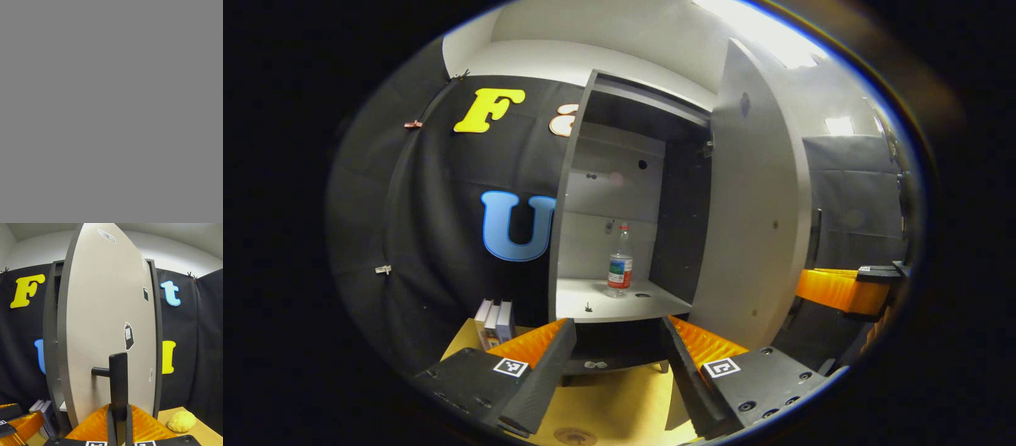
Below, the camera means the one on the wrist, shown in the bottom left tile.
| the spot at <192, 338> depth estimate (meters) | 0.945 |
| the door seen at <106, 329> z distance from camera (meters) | 0.164 |
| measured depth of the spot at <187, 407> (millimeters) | 908 |
